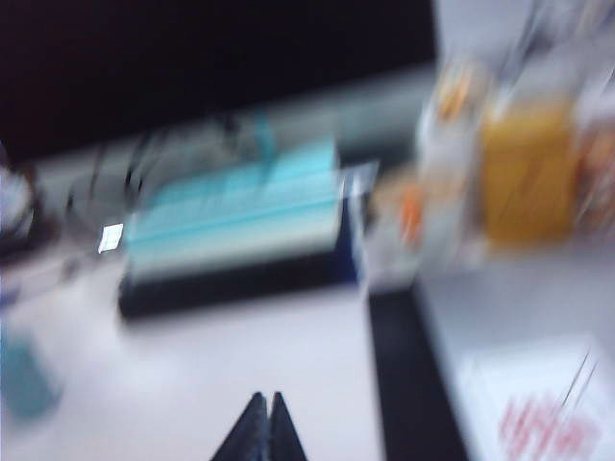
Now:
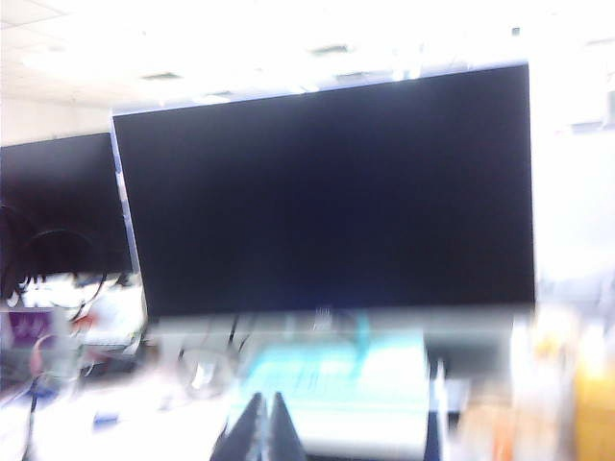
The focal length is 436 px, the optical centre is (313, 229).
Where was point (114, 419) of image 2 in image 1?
[15, 294]
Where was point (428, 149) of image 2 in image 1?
out of view
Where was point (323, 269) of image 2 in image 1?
[199, 66]
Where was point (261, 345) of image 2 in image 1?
[160, 182]
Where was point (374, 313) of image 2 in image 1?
[268, 110]
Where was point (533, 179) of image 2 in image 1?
out of view
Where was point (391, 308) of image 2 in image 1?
[286, 100]
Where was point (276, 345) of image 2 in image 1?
[176, 180]
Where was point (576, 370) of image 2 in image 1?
[483, 120]
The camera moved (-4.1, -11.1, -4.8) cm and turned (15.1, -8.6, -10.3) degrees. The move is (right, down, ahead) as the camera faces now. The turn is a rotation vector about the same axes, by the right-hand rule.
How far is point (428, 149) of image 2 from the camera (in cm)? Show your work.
Same point in image 1: out of view, so can't triangulate
Depth by eye ≈ 51.2 cm
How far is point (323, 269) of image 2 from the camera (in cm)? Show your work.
Same point in image 1: (199, 66)
Lens distortion: small
Corrected for the turn = (199, 66) rotated by (-15.1, 8.6, 10.3) degrees = (290, 179)
Disparity in y = 179 - 269 = -90 px
Pixels from centre = 179 - 229 = -50 px
Depth = (focal length · move down - pixels from centre · move ahead) / disparity = (436 · (-11.1) - (-50) · (-4.8)) / (-90) = (-4839.6 - 240) / (-90) = -5079.6 / (-90) = 56.4 cm
